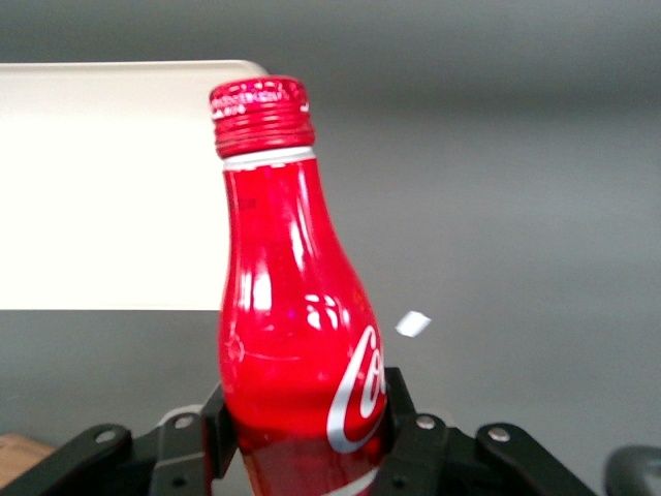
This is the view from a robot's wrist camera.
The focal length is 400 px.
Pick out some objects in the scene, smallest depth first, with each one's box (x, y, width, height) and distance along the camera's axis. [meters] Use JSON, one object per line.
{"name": "white rectangular tray", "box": [0, 61, 265, 249], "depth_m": 0.436}
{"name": "small white paper piece", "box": [396, 311, 35, 26], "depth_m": 0.444}

